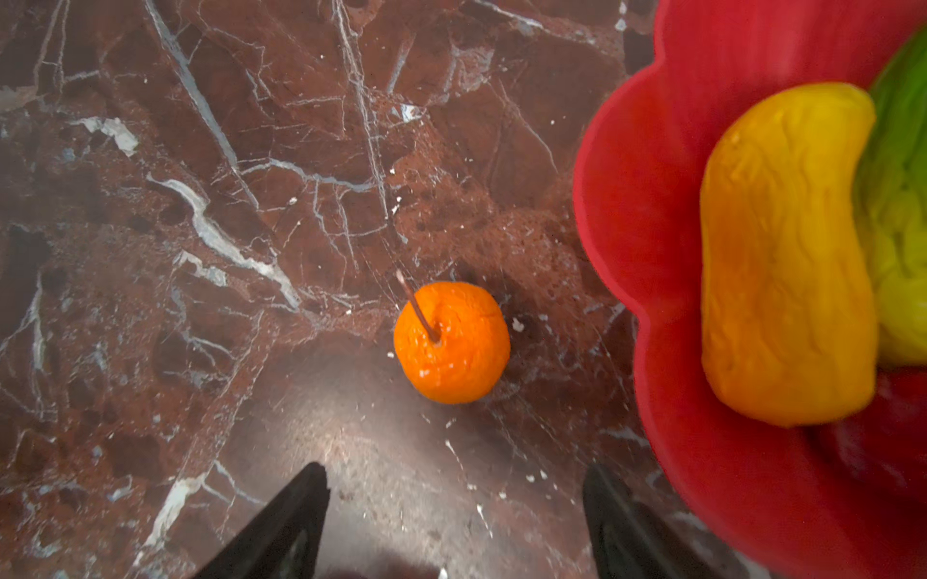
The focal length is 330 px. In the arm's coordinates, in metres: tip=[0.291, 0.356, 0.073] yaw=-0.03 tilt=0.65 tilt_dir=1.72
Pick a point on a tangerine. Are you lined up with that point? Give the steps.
Tangerine: pixel (455, 368)
Going straight down, the gripper lands at: (466, 427)
Error right in the image ≈ 0.000 m
Error up in the image ≈ 0.027 m
Image right, in the arm's axes = (cos(yaw), sin(yaw)) = (cos(-0.03), sin(-0.03)) = (1.000, -0.030)
Image up, in the arm's axes = (-sin(yaw), cos(yaw)) = (0.030, 1.000)
Move = error right * image right + error up * image up = 0.000 * (1.000, -0.030) + 0.027 * (0.030, 1.000) = (0.001, 0.027) m
Goal = tip + move = (0.291, 0.356) + (0.001, 0.027) = (0.292, 0.383) m
Distance to move = sqrt(0.001^2 + 0.027^2) = 0.027 m
Lined up (within 0.02 m)? 0.027 >= 0.02, so no
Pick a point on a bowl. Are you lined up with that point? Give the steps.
Bowl: pixel (790, 511)
Going straight down, the gripper lands at: (466, 427)
Error right in the image ≈ 0.106 m
Error up in the image ≈ -0.014 m
Image right, in the arm's axes = (cos(yaw), sin(yaw)) = (cos(-0.03), sin(-0.03)) = (1.000, -0.030)
Image up, in the arm's axes = (-sin(yaw), cos(yaw)) = (0.030, 1.000)
Move = error right * image right + error up * image up = 0.106 * (1.000, -0.030) + (-0.014) * (0.030, 1.000) = (0.106, -0.017) m
Goal = tip + move = (0.291, 0.356) + (0.106, -0.017) = (0.397, 0.339) m
Distance to move = sqrt(0.106^2 + (-0.017)^2) = 0.107 m
Lined up (within 0.02 m)? 0.107 >= 0.02, so no
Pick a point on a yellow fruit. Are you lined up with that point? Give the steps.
Yellow fruit: pixel (790, 328)
Going straight down, the gripper lands at: (466, 427)
Error right in the image ≈ 0.112 m
Error up in the image ≈ 0.039 m
Image right, in the arm's axes = (cos(yaw), sin(yaw)) = (cos(-0.03), sin(-0.03)) = (1.000, -0.030)
Image up, in the arm's axes = (-sin(yaw), cos(yaw)) = (0.030, 1.000)
Move = error right * image right + error up * image up = 0.112 * (1.000, -0.030) + 0.039 * (0.030, 1.000) = (0.113, 0.036) m
Goal = tip + move = (0.291, 0.356) + (0.113, 0.036) = (0.404, 0.392) m
Distance to move = sqrt(0.113^2 + 0.036^2) = 0.119 m
Lined up (within 0.02 m)? 0.119 >= 0.02, so no
